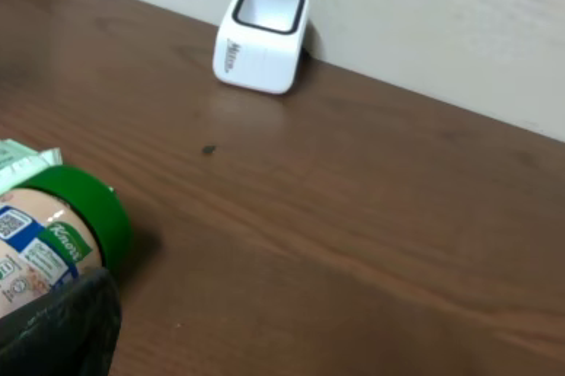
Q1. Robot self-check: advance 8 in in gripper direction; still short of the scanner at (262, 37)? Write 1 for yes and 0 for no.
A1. 1

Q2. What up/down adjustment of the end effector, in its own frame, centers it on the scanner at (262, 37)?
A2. down by 3.8 cm

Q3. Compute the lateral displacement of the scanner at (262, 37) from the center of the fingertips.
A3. left by 8.8 cm

